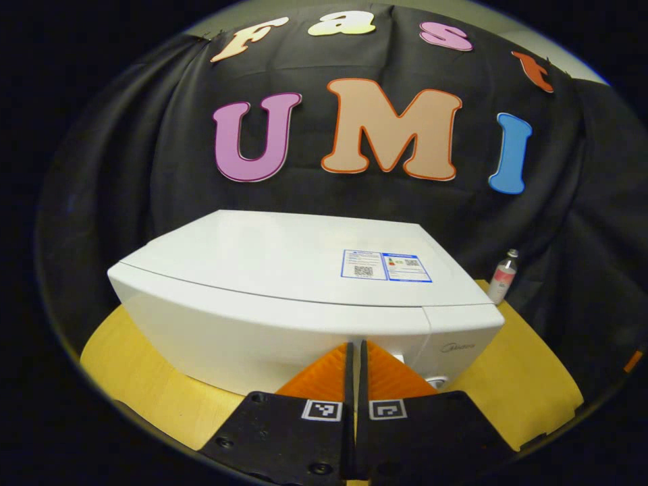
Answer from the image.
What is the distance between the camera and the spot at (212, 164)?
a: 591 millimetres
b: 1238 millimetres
a
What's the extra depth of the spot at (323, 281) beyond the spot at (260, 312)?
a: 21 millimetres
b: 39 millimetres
b
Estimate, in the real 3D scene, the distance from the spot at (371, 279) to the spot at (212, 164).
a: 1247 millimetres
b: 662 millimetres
b
